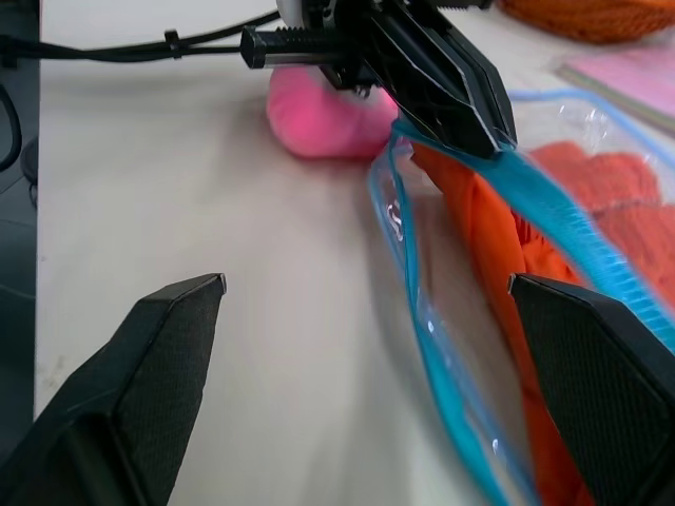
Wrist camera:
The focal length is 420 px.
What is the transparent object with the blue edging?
A clear plastic bag
How much more depth does point (232, 160) have than point (605, 347) (centimetres)?
17.9 centimetres
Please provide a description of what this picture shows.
A black robotic gripper holds the blue edge of a clear plastic bag containing orange fabric items on a white table, with a bright pink object nearby.
Which is nearer in depth, the pink plush near (322, 117) or point (592, 298)?
Point (592, 298)
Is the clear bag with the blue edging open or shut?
Open
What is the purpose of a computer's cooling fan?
It moves air through the computer to carry heat away from its components.
